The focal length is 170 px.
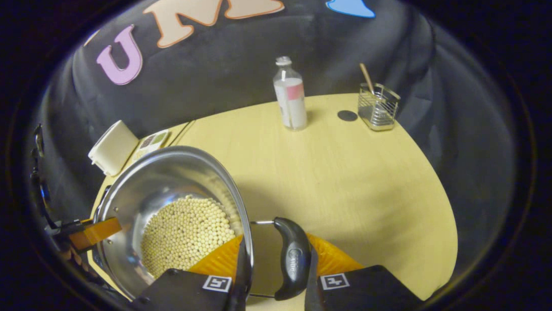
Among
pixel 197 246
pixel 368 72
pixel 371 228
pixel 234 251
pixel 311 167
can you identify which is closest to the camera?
pixel 234 251

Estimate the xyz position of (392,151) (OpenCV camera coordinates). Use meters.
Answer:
(0.258, -0.015, 0.295)

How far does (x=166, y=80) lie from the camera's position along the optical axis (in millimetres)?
399

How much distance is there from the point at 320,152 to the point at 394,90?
433 mm

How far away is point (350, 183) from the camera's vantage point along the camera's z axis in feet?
0.88

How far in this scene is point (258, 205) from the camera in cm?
27.3

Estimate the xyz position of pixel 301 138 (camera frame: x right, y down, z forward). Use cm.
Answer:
(6.0, -4.4, 37.1)

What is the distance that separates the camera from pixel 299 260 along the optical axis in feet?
0.27

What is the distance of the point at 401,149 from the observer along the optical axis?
291 millimetres

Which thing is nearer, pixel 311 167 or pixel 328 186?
pixel 328 186

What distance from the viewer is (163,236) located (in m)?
0.17

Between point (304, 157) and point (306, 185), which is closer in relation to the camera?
point (306, 185)

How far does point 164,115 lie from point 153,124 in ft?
0.28

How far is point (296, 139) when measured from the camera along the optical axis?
37.2 centimetres

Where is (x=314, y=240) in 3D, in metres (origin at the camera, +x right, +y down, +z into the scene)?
(0.030, 0.074, 0.106)

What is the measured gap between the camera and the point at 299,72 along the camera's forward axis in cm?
43.3

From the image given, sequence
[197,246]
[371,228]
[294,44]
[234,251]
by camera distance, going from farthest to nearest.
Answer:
[294,44], [371,228], [197,246], [234,251]

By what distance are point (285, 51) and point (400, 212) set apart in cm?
50.6

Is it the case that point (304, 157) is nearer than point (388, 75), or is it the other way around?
point (304, 157)

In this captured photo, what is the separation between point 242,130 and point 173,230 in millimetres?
335

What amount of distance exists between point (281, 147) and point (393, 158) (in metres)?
0.25

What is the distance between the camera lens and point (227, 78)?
0.44m

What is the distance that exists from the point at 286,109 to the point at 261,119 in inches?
4.99
